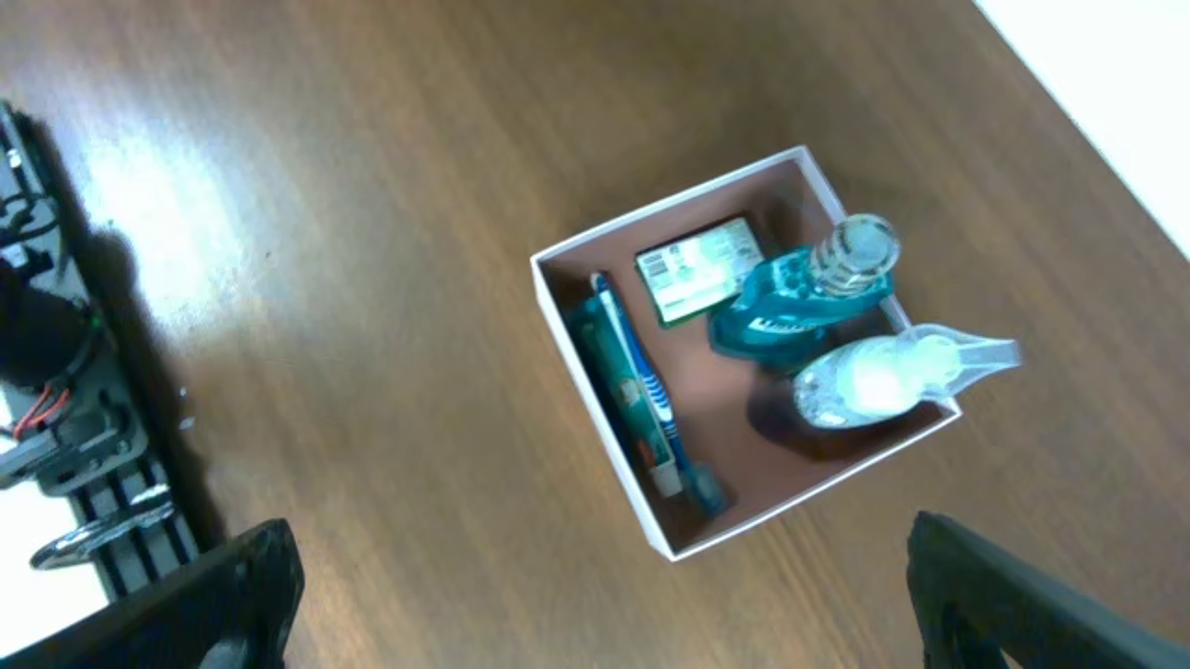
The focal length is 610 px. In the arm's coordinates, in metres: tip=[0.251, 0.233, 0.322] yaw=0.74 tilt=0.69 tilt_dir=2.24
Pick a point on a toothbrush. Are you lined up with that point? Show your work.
Toothbrush: pixel (696, 472)
Spot straight below the gripper: (560, 508)
Offset right in the image ≈ 0.093 m
Offset up in the image ≈ 0.025 m
Image right, in the arm's axes = (cos(yaw), sin(yaw)) = (cos(0.74), sin(0.74)) = (0.738, 0.674)
Image up, in the arm's axes = (-sin(yaw), cos(yaw)) = (-0.674, 0.738)
Move = offset right × image right + offset up × image up = 0.093 × (0.738, 0.674) + 0.025 × (-0.674, 0.738) = (0.052, 0.081) m
Target = tip + move = (0.251, 0.233) + (0.052, 0.081) = (0.303, 0.314) m
Distance to move = √(0.052² + 0.081²) = 0.096 m
Lined up (within 0.02 m)? 0.096 ≥ 0.02, so no
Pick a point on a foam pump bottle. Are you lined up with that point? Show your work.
Foam pump bottle: pixel (885, 372)
Spot straight below the gripper: (560, 508)
Offset right in the image ≈ 0.162 m
Offset up in the image ≈ 0.071 m
Image right, in the arm's axes = (cos(yaw), sin(yaw)) = (cos(0.74), sin(0.74)) = (0.738, 0.674)
Image up, in the arm's axes = (-sin(yaw), cos(yaw)) = (-0.674, 0.738)
Move = offset right × image right + offset up × image up = 0.162 × (0.738, 0.674) + 0.071 × (-0.674, 0.738) = (0.072, 0.162) m
Target = tip + move = (0.251, 0.233) + (0.072, 0.162) = (0.323, 0.395) m
Distance to move = √(0.072² + 0.162²) = 0.177 m
Lined up (within 0.02 m)? 0.177 ≥ 0.02, so no
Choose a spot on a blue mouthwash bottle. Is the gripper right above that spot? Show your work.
Blue mouthwash bottle: pixel (811, 288)
Spot straight below the gripper: (560, 508)
Offset right in the image ≈ 0.126 m
Offset up in the image ≈ 0.114 m
Image right, in the arm's axes = (cos(yaw), sin(yaw)) = (cos(0.74), sin(0.74)) = (0.738, 0.674)
Image up, in the arm's axes = (-sin(yaw), cos(yaw)) = (-0.674, 0.738)
Move = offset right × image right + offset up × image up = 0.126 × (0.738, 0.674) + 0.114 × (-0.674, 0.738) = (0.016, 0.169) m
Target = tip + move = (0.251, 0.233) + (0.016, 0.169) = (0.267, 0.402) m
Distance to move = √(0.016² + 0.169²) = 0.170 m
Lined up (within 0.02 m)? 0.170 ≥ 0.02, so no
